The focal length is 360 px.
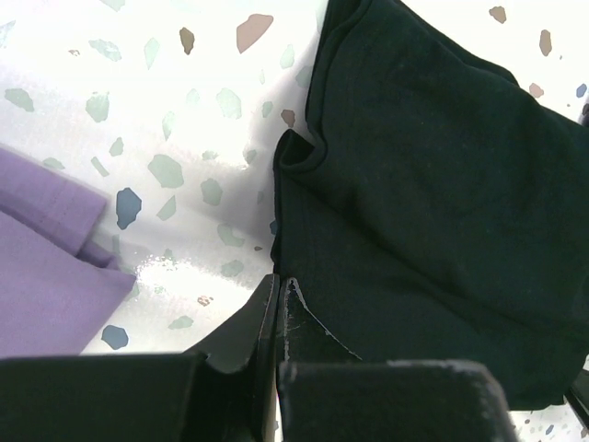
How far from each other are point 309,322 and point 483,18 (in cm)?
27.6

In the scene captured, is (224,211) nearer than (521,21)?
Yes

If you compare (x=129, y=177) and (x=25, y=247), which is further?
(x=129, y=177)

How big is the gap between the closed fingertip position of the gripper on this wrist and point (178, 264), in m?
0.08

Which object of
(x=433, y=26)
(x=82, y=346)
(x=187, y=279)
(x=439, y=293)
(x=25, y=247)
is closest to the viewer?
(x=25, y=247)

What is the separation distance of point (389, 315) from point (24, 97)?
24.5 cm

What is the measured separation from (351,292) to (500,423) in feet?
0.69

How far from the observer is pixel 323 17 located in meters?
0.21

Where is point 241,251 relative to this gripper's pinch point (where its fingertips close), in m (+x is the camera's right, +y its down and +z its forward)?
(-0.028, -0.007, 0.071)

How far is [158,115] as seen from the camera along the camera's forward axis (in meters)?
0.18

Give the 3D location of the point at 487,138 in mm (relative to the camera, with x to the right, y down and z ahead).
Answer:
(136, -62, 259)

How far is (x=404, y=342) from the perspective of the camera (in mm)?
268

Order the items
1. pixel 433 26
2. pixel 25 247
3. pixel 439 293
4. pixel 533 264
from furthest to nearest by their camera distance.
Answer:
pixel 533 264, pixel 439 293, pixel 433 26, pixel 25 247

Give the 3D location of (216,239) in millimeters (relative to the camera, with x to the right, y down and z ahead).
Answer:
(-49, 9, 211)

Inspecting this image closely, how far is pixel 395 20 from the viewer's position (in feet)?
0.71

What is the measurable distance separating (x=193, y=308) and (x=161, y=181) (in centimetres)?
7.8

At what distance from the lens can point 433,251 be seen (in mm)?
255

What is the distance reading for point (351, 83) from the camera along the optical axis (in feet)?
0.71

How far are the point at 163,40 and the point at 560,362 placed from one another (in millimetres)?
430

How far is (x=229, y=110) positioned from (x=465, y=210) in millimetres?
181

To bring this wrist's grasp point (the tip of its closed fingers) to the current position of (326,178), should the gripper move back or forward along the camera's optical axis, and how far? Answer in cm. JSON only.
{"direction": "forward", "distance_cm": 6.4}

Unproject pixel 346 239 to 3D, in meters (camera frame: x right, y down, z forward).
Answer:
(0.030, 0.010, 0.235)

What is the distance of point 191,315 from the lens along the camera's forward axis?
8.45 inches

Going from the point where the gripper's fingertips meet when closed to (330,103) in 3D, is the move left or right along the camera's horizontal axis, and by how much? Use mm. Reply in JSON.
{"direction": "right", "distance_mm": 26}

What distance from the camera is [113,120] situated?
0.18 meters

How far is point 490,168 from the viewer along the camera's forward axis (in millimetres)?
265

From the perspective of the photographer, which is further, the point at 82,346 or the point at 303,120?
the point at 303,120
